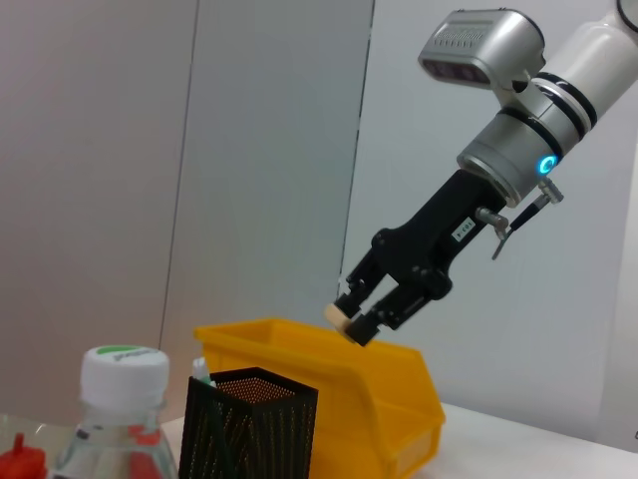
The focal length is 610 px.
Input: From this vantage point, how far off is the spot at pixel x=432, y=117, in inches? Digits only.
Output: 36.7
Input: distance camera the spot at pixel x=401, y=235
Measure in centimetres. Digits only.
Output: 46.0
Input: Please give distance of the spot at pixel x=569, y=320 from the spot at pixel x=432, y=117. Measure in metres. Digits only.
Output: 0.356
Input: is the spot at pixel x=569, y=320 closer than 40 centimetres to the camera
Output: No
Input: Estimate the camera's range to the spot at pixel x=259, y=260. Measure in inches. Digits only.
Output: 30.8
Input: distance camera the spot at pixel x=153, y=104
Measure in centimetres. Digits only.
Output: 59.4
